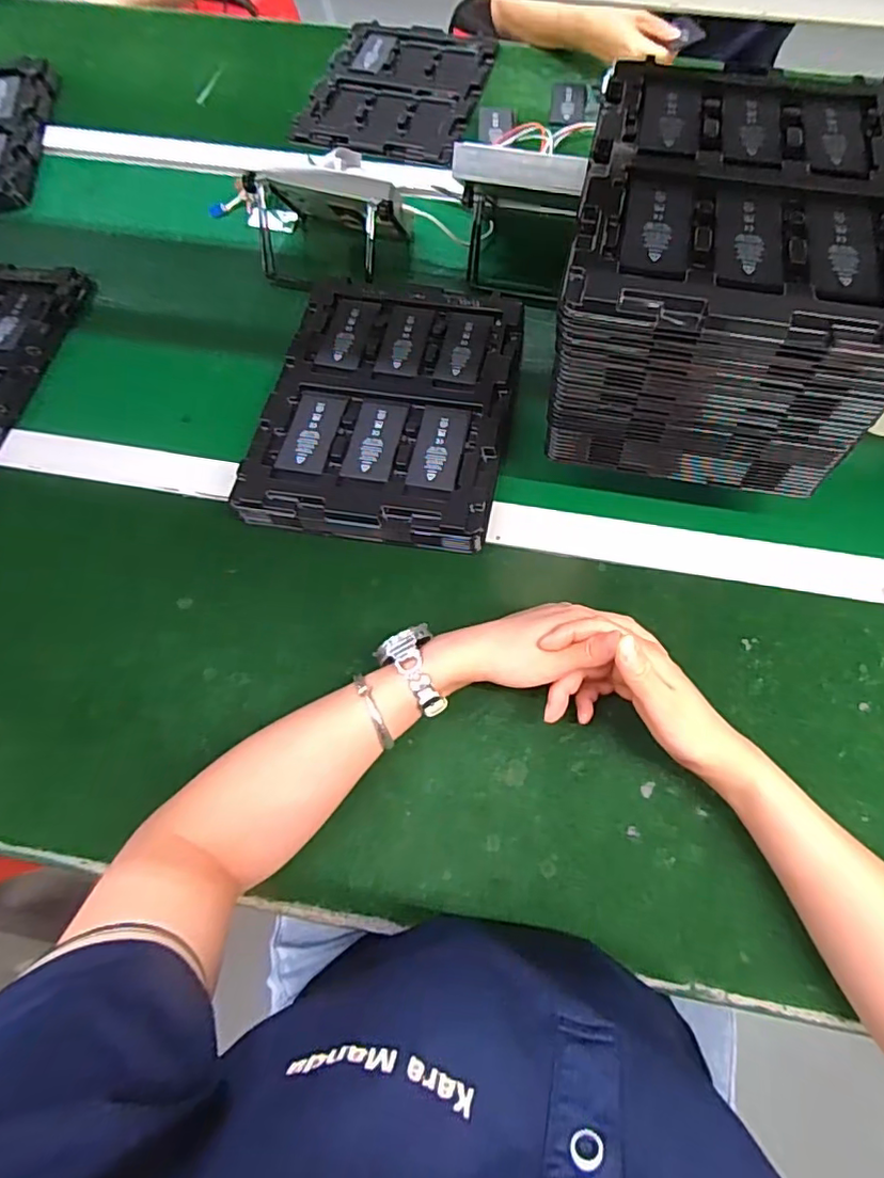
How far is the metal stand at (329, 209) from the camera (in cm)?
66.1
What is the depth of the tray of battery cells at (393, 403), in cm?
56.8
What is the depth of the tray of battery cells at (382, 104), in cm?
82.1
